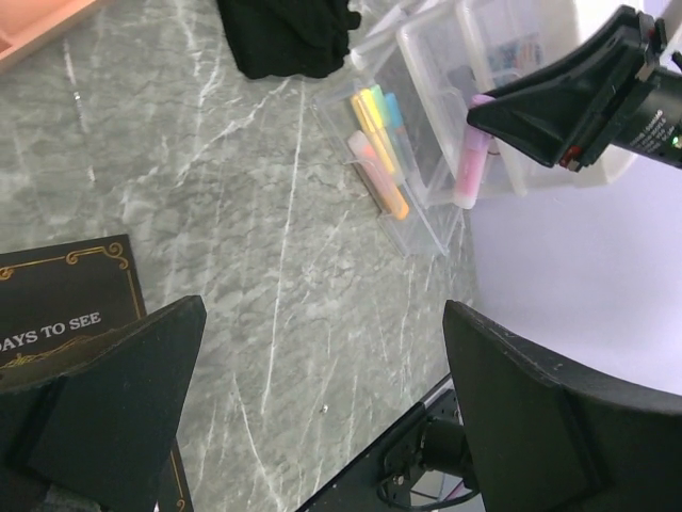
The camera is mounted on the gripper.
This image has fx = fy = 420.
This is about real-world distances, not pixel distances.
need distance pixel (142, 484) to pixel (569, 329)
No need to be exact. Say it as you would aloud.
Seven hundred thirty-eight millimetres.
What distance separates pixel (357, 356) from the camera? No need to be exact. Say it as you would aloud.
Four hundred sixty-four millimetres.
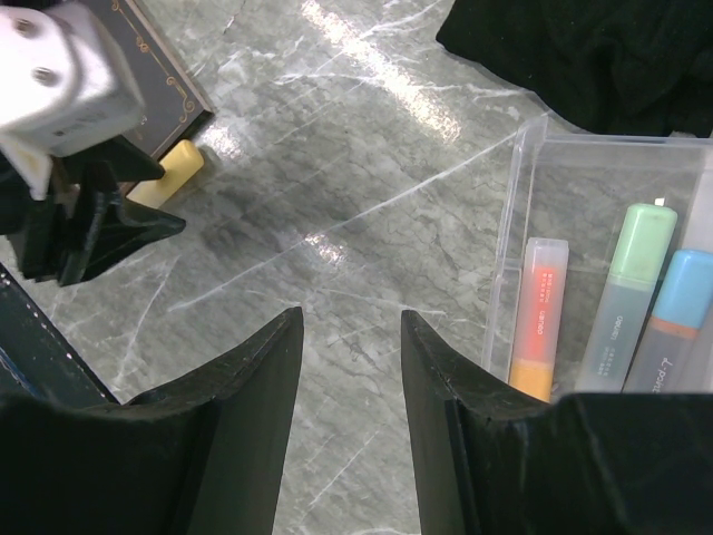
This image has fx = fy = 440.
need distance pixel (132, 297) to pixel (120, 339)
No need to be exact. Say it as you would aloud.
Forty-one millimetres.
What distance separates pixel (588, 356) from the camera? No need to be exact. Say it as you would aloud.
Two hundred fifty-four millimetres.
